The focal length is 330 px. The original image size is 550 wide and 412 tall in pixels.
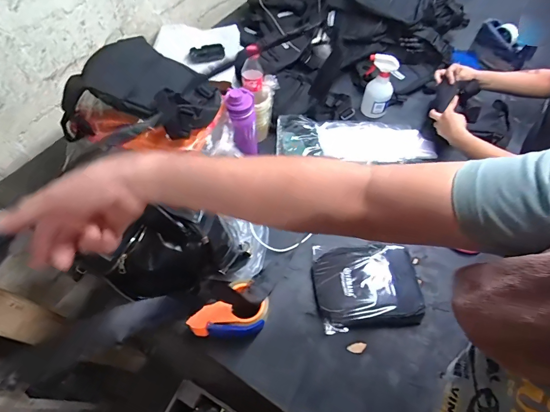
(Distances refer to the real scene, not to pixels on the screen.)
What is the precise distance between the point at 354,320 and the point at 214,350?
289 millimetres

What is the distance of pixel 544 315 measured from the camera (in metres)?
0.227

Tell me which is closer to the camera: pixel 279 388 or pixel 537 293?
pixel 537 293

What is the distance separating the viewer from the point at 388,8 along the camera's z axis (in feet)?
3.306

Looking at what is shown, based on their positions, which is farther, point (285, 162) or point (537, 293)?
point (285, 162)

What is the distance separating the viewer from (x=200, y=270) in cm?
64.9

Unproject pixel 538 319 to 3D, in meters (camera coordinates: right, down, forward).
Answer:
(0.187, 0.080, 0.231)

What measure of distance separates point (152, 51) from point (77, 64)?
1.323 ft

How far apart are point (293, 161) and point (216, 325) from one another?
1.326 ft

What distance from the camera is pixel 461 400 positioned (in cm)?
37.6

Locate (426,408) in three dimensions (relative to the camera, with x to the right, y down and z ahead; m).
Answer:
(0.283, 0.378, 0.610)

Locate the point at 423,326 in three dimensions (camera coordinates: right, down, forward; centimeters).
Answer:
(31.0, 25.1, 67.9)

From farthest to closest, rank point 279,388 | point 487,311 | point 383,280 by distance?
point 383,280
point 279,388
point 487,311

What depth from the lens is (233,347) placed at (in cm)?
65.7

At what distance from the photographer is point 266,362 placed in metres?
0.638

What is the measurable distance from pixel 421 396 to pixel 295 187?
20.83 inches

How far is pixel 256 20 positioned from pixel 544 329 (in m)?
1.245

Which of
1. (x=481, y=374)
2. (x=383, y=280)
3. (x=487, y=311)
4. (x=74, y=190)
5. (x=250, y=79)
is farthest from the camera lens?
(x=250, y=79)

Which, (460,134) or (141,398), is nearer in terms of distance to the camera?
(460,134)

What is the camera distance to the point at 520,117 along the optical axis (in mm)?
1027

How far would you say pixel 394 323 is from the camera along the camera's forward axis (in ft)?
2.220

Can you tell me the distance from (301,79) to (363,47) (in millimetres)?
234

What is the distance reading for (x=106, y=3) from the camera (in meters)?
0.956
